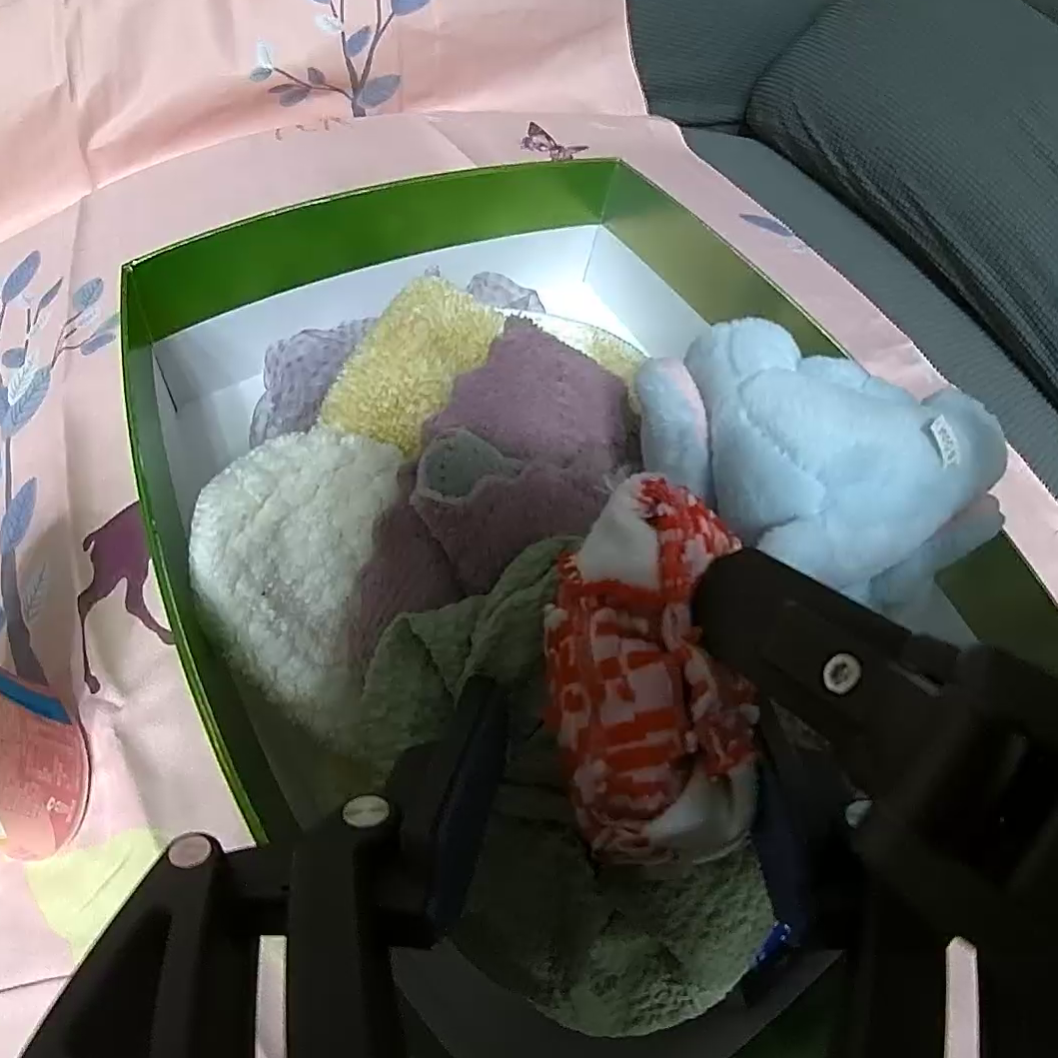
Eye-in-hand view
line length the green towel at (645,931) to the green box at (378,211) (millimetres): 224
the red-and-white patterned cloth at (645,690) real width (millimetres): 28
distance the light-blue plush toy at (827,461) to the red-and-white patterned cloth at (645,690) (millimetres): 65
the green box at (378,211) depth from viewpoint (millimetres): 180
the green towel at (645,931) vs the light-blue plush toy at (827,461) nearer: green towel
